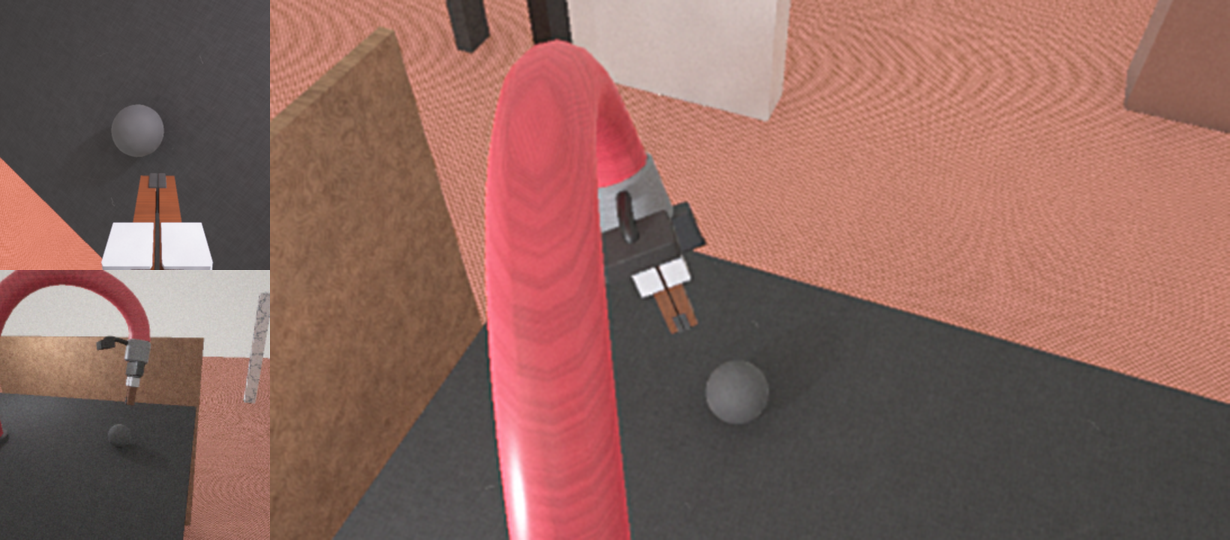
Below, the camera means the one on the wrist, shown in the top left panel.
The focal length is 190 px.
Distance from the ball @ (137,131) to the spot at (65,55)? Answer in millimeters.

Just about 208 millimetres.

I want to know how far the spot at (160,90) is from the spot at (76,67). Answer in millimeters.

Looks like 148 millimetres.

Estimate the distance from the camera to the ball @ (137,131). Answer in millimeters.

Estimated at 215 millimetres.

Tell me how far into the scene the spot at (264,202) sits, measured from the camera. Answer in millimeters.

Somewhere near 219 millimetres.

